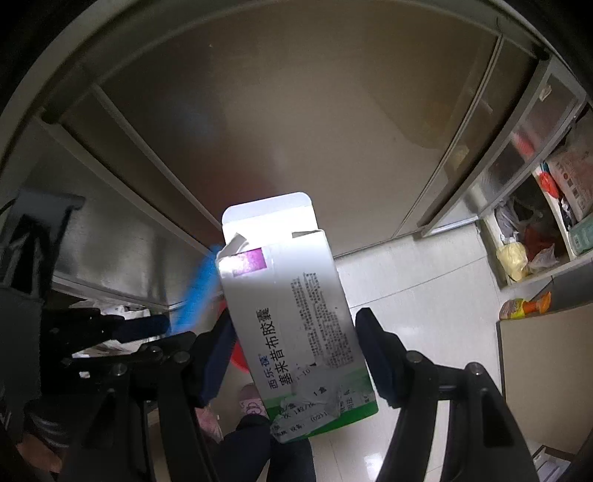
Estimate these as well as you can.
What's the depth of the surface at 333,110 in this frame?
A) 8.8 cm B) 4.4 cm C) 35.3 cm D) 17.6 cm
D) 17.6 cm
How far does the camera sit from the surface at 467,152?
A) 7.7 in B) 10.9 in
B) 10.9 in
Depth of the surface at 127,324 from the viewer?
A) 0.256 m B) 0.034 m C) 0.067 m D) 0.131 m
D) 0.131 m
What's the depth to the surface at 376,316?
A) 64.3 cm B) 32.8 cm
A) 64.3 cm
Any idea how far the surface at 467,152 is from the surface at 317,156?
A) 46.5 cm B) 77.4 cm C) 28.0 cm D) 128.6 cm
C) 28.0 cm
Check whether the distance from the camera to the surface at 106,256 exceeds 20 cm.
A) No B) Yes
B) Yes
